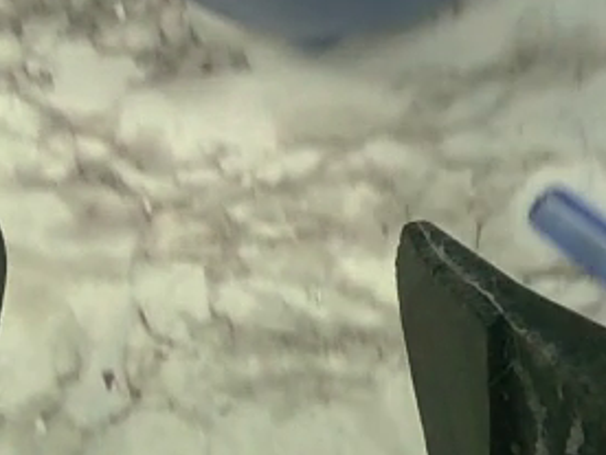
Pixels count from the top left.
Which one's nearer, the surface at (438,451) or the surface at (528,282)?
The surface at (438,451).

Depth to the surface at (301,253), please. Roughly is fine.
406 mm.

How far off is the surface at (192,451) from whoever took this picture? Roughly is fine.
410 mm.

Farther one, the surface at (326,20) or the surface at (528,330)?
The surface at (326,20).

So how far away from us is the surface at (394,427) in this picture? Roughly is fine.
381 mm.

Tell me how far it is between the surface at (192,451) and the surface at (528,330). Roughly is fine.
334 mm.

